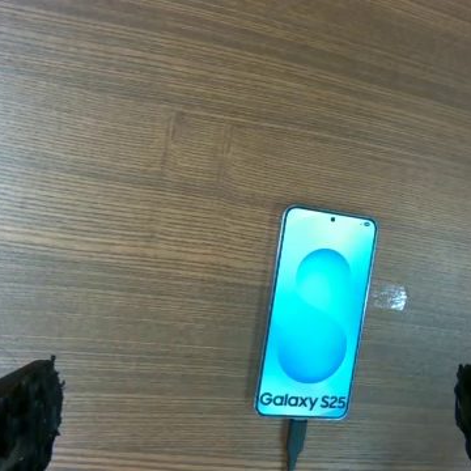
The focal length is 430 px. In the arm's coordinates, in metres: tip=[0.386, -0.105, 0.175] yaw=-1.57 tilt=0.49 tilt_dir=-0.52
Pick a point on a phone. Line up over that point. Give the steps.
Phone: pixel (327, 237)
Spot straight below the gripper: (189, 278)
Error right in the image: about 0.094 m
Error up in the image: about 0.028 m
Image right, in the arm's axes = (cos(yaw), sin(yaw)) = (cos(-1.57), sin(-1.57)) = (0.001, -1.000)
Image up, in the arm's axes = (-sin(yaw), cos(yaw)) = (1.000, 0.001)
Move = error right * image right + error up * image up = 0.094 * (0.001, -1.000) + 0.028 * (1.000, 0.001) = (0.028, -0.094) m
Target = tip + move = (0.386, -0.105) + (0.028, -0.094) = (0.414, -0.199) m
Distance to move = sqrt(0.028^2 + (-0.094)^2) = 0.098 m
Lined up before moving (within 0.02 m)? 0.098 >= 0.02, so no
